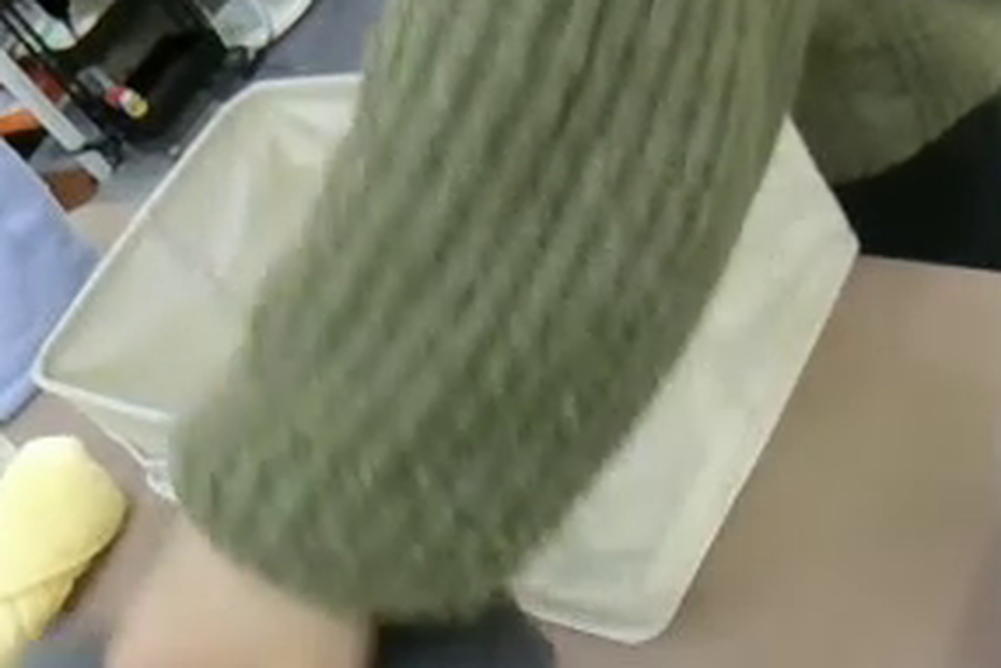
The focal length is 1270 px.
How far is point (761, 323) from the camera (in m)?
0.614
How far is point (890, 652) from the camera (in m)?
0.536
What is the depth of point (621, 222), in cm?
31.6
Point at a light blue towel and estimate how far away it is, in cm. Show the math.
Position in the image: (29, 264)
Edge pixels: (26, 165), (31, 399)
Span in the image = √((31 − 26)² + (399 − 165)²) = 234 px
True span ≈ 20.8 cm
Distance from the camera = focal length × true span / span in the image = 1270 × 20.8 / 234 = 112.9 cm
